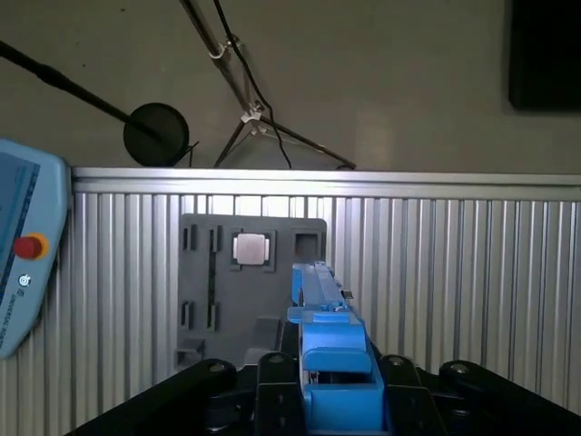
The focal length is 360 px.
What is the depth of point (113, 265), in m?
0.512
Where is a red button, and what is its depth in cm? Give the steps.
Location: (27, 247)
Opposite edges: (27, 236), (27, 259)
Apparent span = 259 − 236 = 23 px
Physical span ≈ 3.0 cm
Distance = focal length × physical span / apparent span = 360 × 3.0 / 23 = 47.0 cm
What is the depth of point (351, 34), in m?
1.311
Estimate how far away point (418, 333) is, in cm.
51.1
